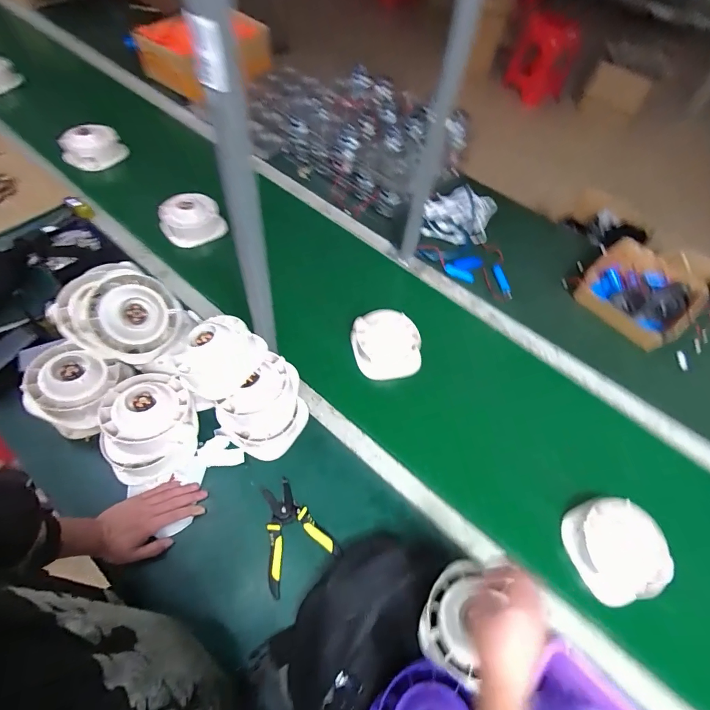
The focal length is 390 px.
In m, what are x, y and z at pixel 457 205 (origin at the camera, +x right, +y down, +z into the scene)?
(0.272, -0.395, 1.021)

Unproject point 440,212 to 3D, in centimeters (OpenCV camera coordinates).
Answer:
(22.6, -37.5, 101.4)

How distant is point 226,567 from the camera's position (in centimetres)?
58.0

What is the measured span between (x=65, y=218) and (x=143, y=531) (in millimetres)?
746

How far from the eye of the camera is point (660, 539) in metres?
0.608

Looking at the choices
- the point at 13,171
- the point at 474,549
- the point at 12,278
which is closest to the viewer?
the point at 474,549

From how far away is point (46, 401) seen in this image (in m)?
0.585

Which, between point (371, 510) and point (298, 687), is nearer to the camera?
point (298, 687)

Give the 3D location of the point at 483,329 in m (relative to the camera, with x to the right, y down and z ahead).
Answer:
(0.290, -0.057, 0.870)

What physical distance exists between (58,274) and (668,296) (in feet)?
4.221

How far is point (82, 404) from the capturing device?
599mm

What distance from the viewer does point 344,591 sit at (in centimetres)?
54.1

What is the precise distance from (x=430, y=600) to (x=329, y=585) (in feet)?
0.466

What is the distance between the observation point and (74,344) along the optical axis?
64.2 cm

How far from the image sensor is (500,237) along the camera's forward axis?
1.049 meters

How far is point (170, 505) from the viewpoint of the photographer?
0.606m

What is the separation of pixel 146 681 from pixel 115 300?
48.4 centimetres

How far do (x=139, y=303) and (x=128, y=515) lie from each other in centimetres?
32.3

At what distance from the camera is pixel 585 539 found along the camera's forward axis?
628 millimetres

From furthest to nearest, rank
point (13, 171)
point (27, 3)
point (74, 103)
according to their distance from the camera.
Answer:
point (27, 3), point (74, 103), point (13, 171)

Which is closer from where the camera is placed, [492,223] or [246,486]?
[246,486]

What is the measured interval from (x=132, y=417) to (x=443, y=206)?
87.0 centimetres

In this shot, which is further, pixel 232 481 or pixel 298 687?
pixel 232 481
